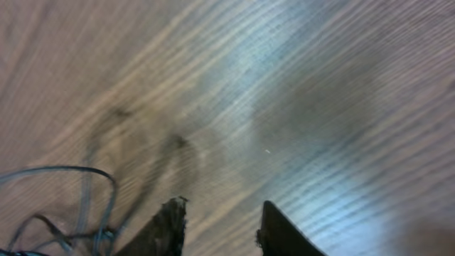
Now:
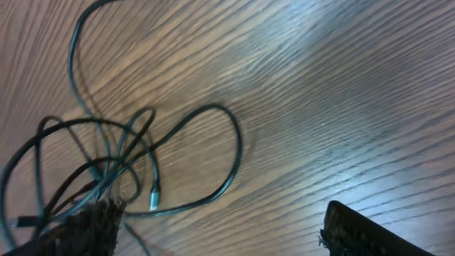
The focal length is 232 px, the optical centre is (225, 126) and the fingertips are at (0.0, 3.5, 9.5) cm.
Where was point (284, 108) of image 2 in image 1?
[233, 139]
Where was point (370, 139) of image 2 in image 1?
[306, 159]
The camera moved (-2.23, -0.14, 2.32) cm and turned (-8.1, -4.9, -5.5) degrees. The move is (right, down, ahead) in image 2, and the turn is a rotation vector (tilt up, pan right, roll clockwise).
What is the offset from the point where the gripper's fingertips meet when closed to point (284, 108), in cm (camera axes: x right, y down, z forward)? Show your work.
Match in image 1: (233, 139)
Lens distortion: small
With the camera's turn undone = (233, 139) rotated by (8.1, 4.9, 5.5) degrees = (253, 108)
Shift in x = 253 - 284 = -31 px
Pixels from centre = 253 - 225 = 28 px
Depth = (focal length * move right - pixels from centre * move ahead) / shift = (232 * (-2.23) - 28 * 2.32) / (-31) = (-517.36 - 64.96) / (-31) = -582.32 / (-31) = 18.8 cm
Right of the camera = (x - centre x) * depth / focal length = (284 - 225) * 18.8 / 232 = 4.8 cm
Down from the camera = (y - centre y) * depth / focal length = (108 - 126) * 18.8 / 232 = -1.5 cm
From the fingertips = (right, down, depth) - fingertips = (4.8, -1.5, 18.8) - (0.0, 3.5, 9.5) = (4.8, -5.0, 9.3) cm
Would closing now pinch that exact spot? no
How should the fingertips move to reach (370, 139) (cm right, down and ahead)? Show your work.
Match in image 1: (306, 159)
Lens distortion: small
With the camera's turn undone = (306, 159) rotated by (8.1, 4.9, 5.5) degrees = (326, 135)
Shift in x = 326 - 370 = -44 px
Pixels from centre = 326 - 225 = 101 px
Depth = (focal length * move right - pixels from centre * move ahead) / shift = (232 * (-2.23) - 101 * 2.32) / (-44) = (-517.36 - 234.32) / (-44) = -751.68 / (-44) = 17.1 cm
Right of the camera = (x - centre x) * depth / focal length = (370 - 225) * 17.1 / 232 = 10.7 cm
Down from the camera = (y - centre y) * depth / focal length = (139 - 126) * 17.1 / 232 = 1.0 cm
From the fingertips = (right, down, depth) - fingertips = (10.7, 1.0, 17.1) - (0.0, 3.5, 9.5) = (10.7, -2.5, 7.6) cm
Would closing now pinch that exact spot? no
